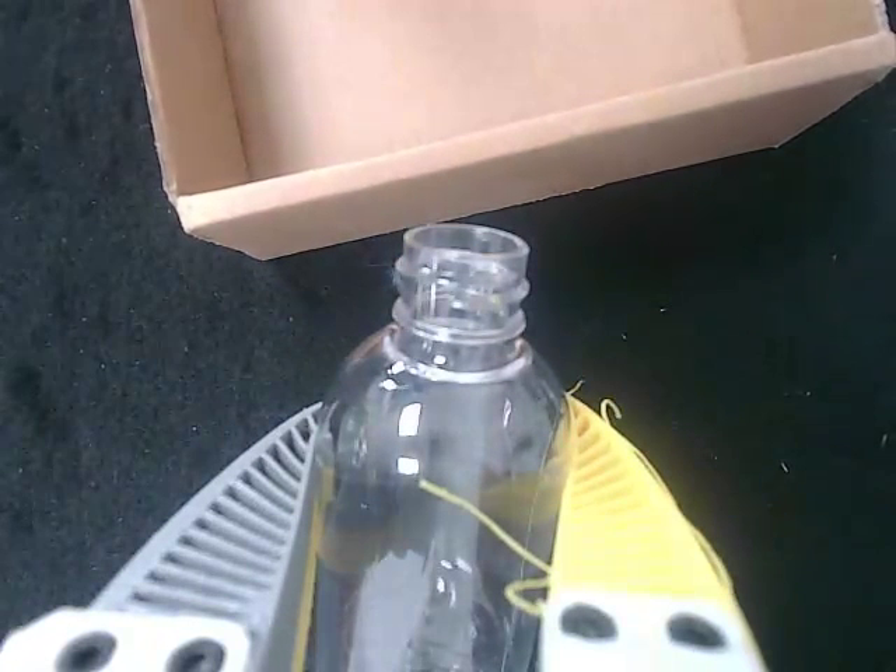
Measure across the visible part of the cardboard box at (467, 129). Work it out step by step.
Actual size ~ 16.8 cm
Endpoints: (154, 129), (804, 129)
Size in pixels = 804 - 154 = 650 px
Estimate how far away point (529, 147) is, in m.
0.14
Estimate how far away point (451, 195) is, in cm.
16.3
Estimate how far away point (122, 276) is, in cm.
20.1
